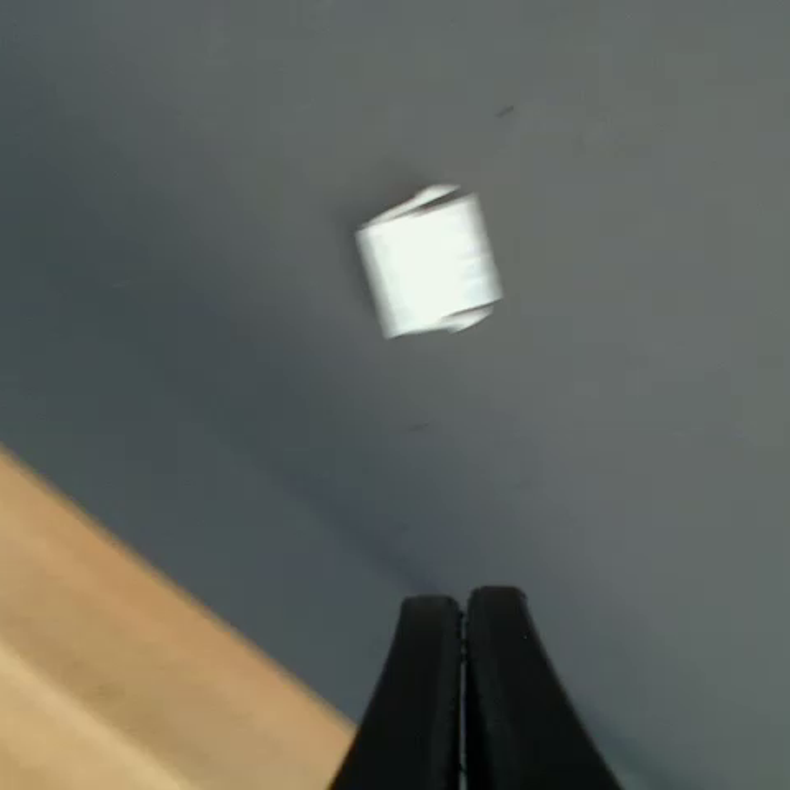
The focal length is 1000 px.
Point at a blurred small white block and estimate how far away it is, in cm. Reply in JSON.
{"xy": [427, 264], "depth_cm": 22.0}
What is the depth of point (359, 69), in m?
0.216
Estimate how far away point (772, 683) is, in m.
0.260
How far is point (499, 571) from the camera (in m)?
0.250
